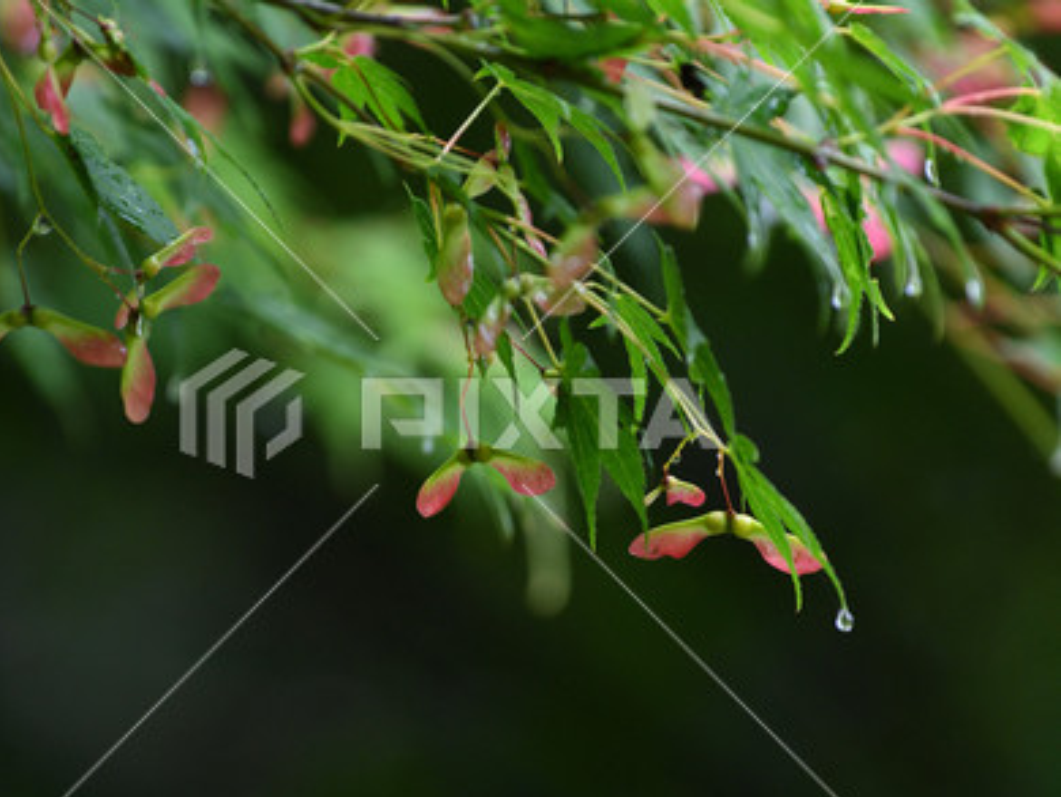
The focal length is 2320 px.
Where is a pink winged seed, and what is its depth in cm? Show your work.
Position in the image: (455, 257)
Edges: (455, 205), (455, 306)
Size in pixels = 306 - 205 = 101 px
Actual size ≈ 1.7 cm
Depth = focal length * actual size / size in pixels = 2320 * 1.7 / 101 = 39.0 cm
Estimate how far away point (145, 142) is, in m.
0.575
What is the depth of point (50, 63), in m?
0.411
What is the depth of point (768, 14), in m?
0.362
